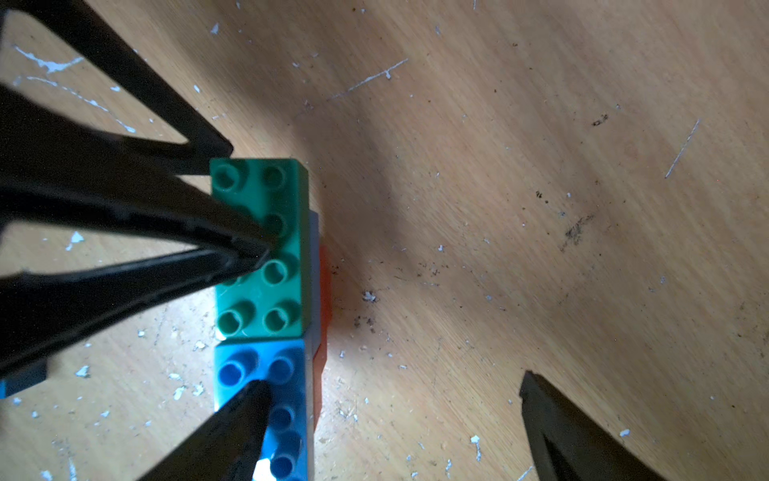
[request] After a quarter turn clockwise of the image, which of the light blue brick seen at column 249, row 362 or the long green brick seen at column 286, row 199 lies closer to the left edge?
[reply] the light blue brick
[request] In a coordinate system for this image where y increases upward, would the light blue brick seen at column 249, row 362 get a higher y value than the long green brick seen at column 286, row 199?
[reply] no
